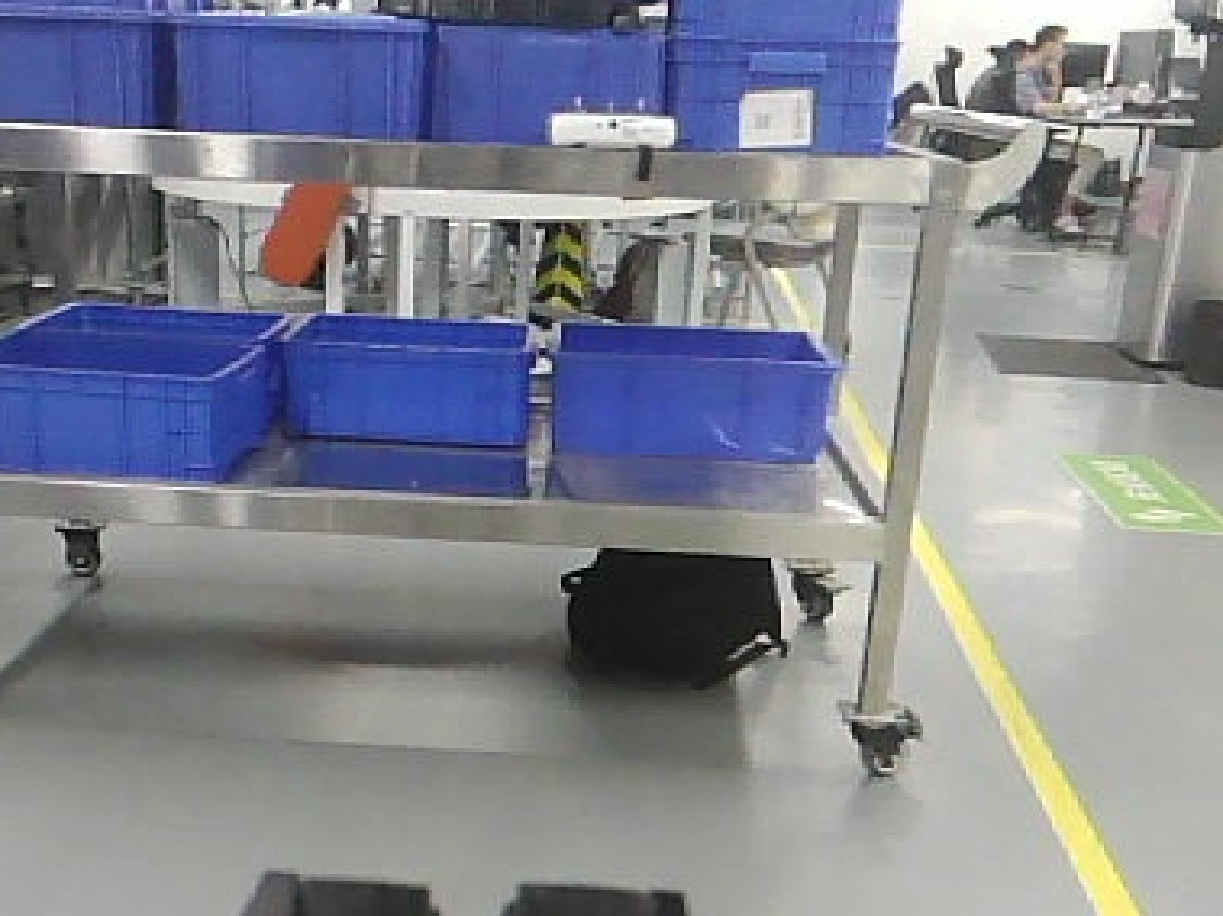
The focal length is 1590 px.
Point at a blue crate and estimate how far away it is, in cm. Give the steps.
Location: (685, 391)
Edge pixels: (557, 386), (831, 400)
Apparent size = sqrt((831 - 557)^2 + (400 - 386)^2) = 274 px
Real size: about 44.1 cm
Distance from the camera = focal length * real size / apparent size = 1590 * 44.1 / 274 = 255.9 cm
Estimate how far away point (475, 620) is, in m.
2.895
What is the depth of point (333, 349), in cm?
266.5
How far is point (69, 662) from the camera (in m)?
2.664
